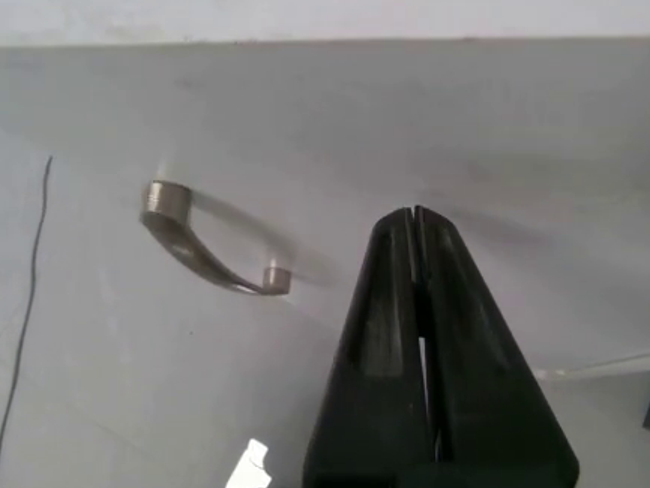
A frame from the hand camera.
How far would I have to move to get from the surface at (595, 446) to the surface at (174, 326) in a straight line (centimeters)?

82.9 cm

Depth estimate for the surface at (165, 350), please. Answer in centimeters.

103.5 cm

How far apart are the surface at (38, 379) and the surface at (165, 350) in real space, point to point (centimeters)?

29.5 cm

